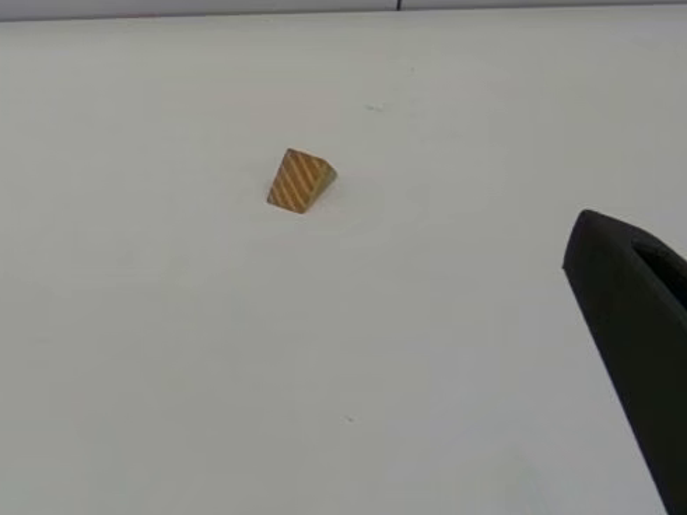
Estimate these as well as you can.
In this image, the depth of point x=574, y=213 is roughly 561 millimetres.
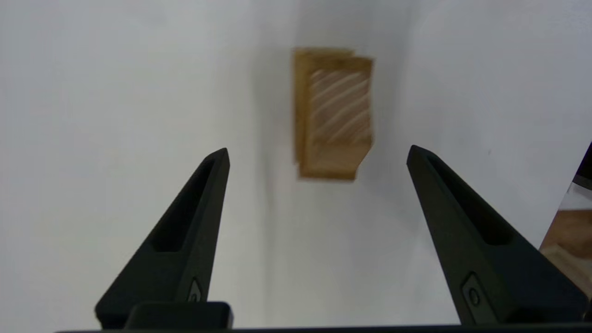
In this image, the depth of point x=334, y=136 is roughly 136 millimetres.
